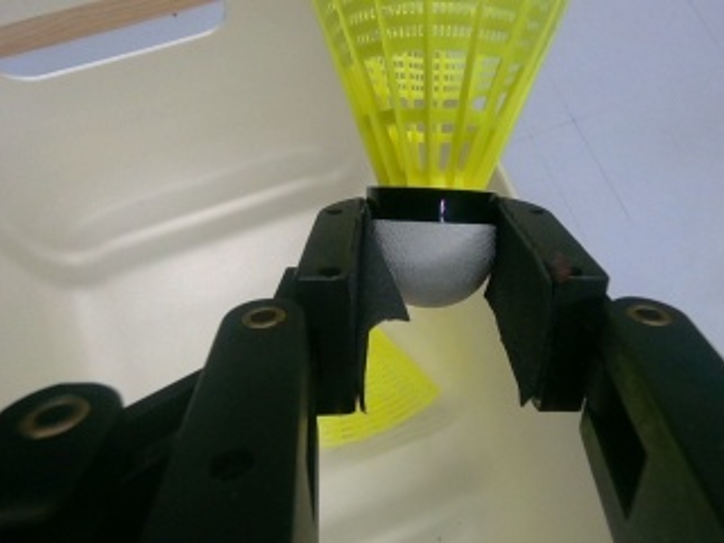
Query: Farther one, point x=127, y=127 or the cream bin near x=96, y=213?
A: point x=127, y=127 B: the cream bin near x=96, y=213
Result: B: the cream bin near x=96, y=213
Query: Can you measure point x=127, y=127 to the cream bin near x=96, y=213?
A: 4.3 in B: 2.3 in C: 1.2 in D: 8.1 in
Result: B: 2.3 in
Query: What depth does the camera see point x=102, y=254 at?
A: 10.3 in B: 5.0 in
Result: A: 10.3 in
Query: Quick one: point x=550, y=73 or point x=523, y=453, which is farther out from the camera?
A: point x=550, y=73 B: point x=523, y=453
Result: A: point x=550, y=73
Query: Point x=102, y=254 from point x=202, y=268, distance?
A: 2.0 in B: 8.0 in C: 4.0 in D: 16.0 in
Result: A: 2.0 in
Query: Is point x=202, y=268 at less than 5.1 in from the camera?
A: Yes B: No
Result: B: No
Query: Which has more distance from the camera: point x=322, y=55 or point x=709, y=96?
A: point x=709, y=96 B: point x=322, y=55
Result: A: point x=709, y=96
